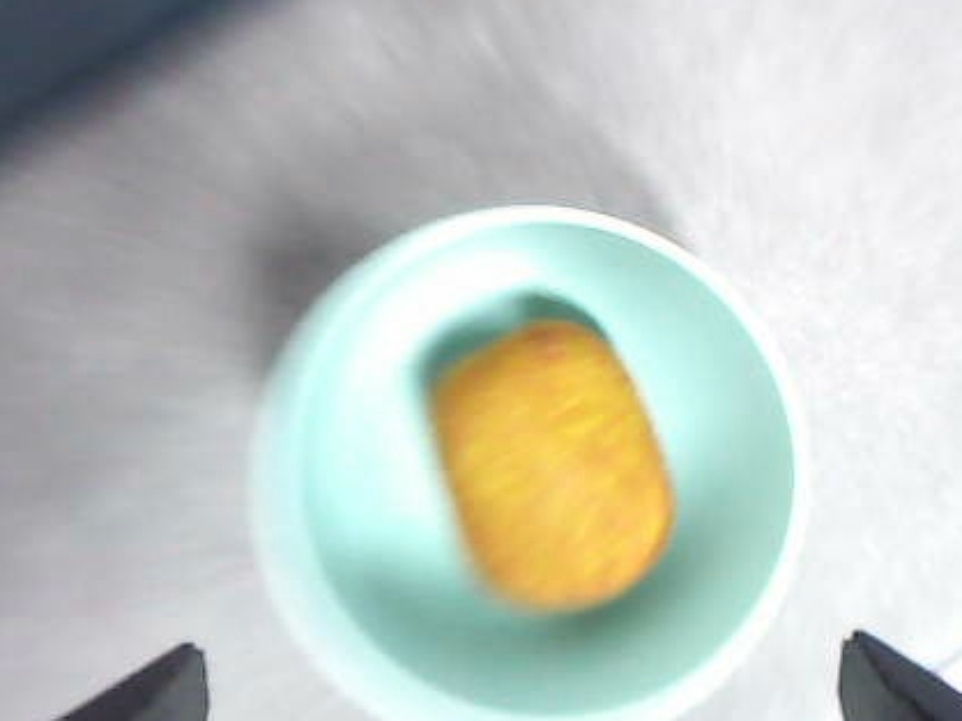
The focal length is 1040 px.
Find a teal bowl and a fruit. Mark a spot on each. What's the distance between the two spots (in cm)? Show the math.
Teal bowl: at (376, 586), depth ≈ 26.8 cm
Fruit: at (548, 450), depth ≈ 24.6 cm
Offset in the image plane ≈ 5.6 cm
Depth offset = 26.8 - 24.6 = 2.2 cm
Total distance = sqrt(offset in the image plane^2 + depth offset^2) = sqrt(5.6^2 + 2.2^2) = 6.0 cm
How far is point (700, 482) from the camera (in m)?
0.275
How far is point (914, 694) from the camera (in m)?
0.104
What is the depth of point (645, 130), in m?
0.288
